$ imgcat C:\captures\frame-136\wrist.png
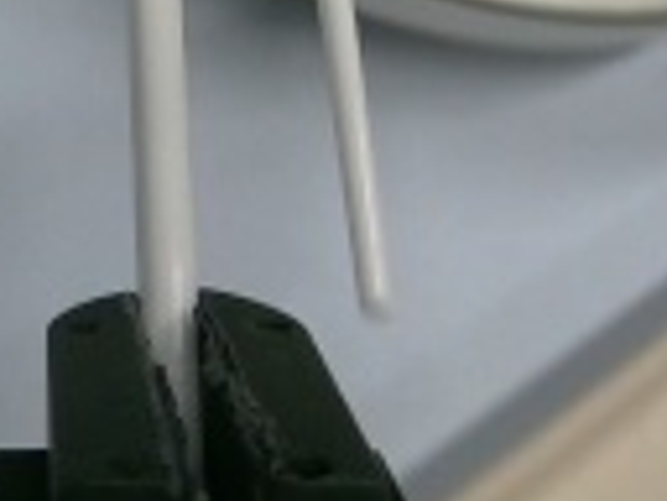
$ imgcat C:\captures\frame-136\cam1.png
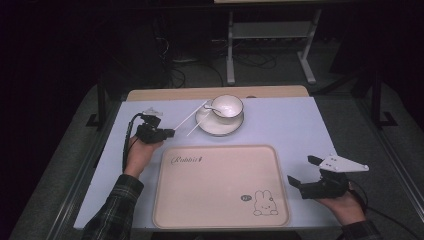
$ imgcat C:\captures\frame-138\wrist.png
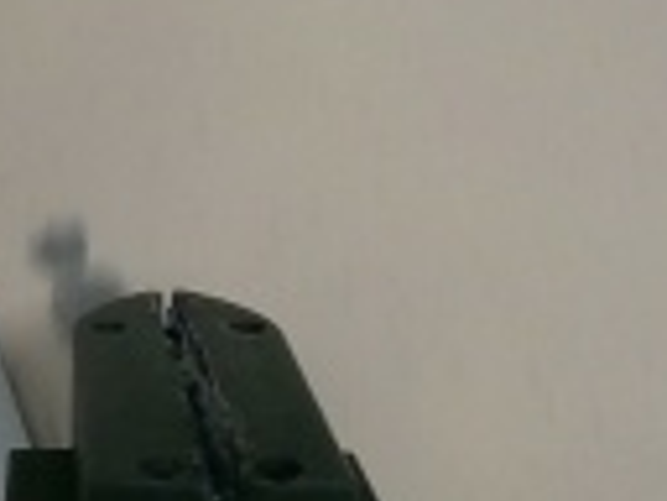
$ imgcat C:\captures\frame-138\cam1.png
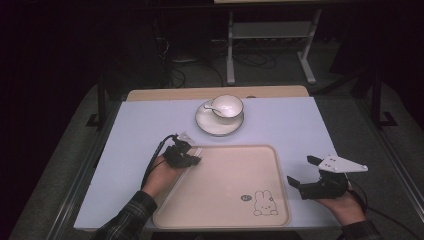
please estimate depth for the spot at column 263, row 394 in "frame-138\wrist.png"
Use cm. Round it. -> about 9 centimetres
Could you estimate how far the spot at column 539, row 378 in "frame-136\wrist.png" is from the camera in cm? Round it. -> about 20 centimetres
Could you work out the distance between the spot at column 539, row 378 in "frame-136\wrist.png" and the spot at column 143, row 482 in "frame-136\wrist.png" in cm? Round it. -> about 13 centimetres
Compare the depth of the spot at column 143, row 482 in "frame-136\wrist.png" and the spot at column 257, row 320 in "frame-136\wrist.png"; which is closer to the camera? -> the spot at column 143, row 482 in "frame-136\wrist.png"
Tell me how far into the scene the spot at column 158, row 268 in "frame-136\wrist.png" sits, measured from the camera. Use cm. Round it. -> about 11 centimetres
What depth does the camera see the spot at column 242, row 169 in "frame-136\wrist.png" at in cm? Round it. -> about 20 centimetres
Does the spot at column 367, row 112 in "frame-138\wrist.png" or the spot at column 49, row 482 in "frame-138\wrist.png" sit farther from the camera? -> the spot at column 367, row 112 in "frame-138\wrist.png"
